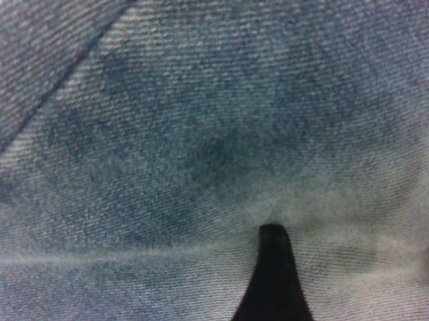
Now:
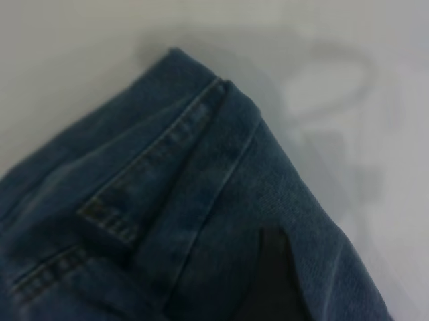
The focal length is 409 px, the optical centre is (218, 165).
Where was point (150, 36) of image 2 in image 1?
out of view
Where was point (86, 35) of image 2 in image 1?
out of view
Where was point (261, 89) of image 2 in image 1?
out of view
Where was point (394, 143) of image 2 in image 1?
out of view
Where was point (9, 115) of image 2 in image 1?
out of view
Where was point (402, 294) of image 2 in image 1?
out of view
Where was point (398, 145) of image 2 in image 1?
out of view
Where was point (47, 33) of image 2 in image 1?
out of view
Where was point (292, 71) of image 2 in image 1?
out of view
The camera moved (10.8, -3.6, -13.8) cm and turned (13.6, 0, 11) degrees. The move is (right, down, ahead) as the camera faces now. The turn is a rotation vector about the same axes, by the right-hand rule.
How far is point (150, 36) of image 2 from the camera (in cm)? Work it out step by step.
Match in image 1: out of view, so can't triangulate
Depth by eye: about 23.4 cm
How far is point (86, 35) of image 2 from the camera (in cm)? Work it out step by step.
Match in image 1: out of view, so can't triangulate
Depth by eye: about 23.4 cm
